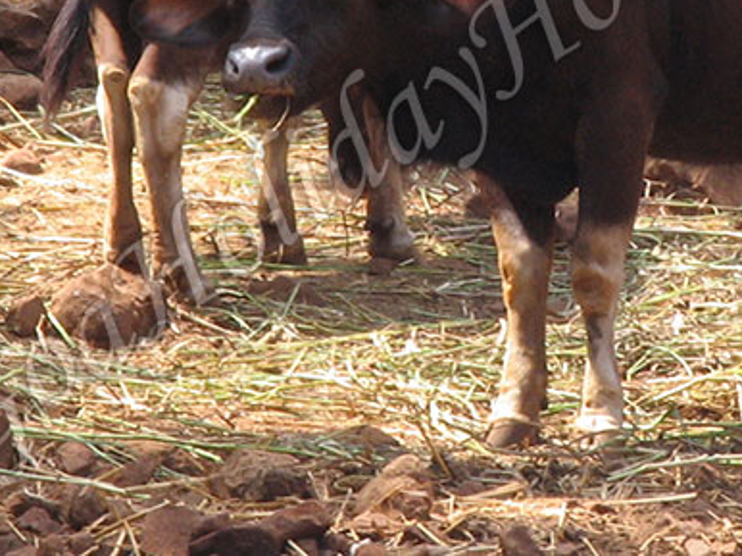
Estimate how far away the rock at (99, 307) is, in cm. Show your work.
Edges: (48, 307), (165, 307)
True size ≈ 35.9 cm
Size in pixels = 165 - 48 = 117 px
Focal length ≈ 4000 px
Distance = focal length × true size / size in pixels = 4000 × 35.9 / 117 = 1227.4 cm
